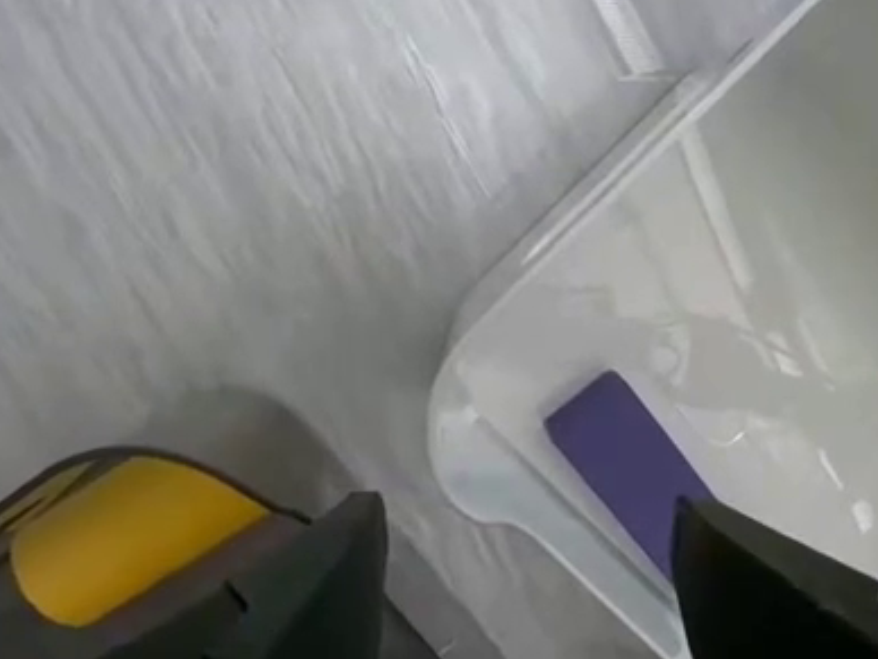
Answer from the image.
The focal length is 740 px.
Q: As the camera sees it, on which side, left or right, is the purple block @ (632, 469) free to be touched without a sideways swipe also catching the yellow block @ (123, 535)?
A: Right.
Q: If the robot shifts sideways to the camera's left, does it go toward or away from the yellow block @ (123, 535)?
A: Toward.
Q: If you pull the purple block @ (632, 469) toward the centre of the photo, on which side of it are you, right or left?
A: Left.
